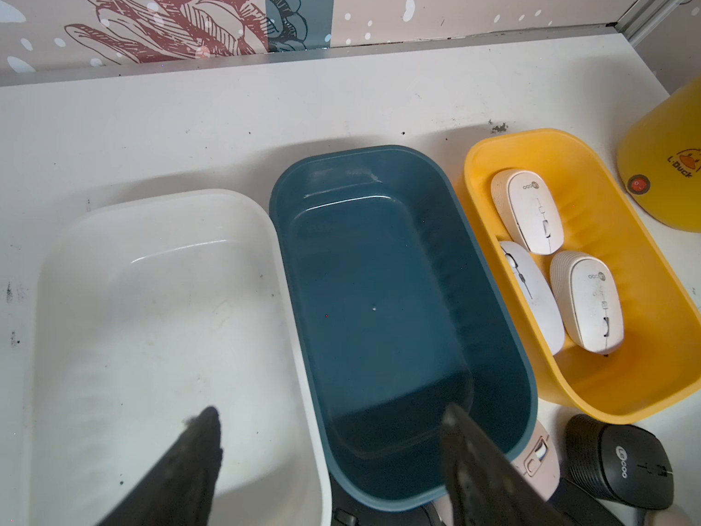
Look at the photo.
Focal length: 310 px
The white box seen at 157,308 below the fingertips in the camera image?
no
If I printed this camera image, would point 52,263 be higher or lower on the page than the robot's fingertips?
higher
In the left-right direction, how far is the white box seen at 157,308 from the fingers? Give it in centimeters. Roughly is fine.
left: 15cm
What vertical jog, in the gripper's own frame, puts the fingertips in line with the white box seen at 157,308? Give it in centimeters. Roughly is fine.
down: 8cm
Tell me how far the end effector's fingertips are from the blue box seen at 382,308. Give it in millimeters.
about 205mm
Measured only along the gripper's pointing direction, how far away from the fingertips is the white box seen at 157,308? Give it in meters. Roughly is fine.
about 0.15m
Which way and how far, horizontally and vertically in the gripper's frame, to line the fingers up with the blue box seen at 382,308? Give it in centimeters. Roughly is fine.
right: 5cm, down: 10cm
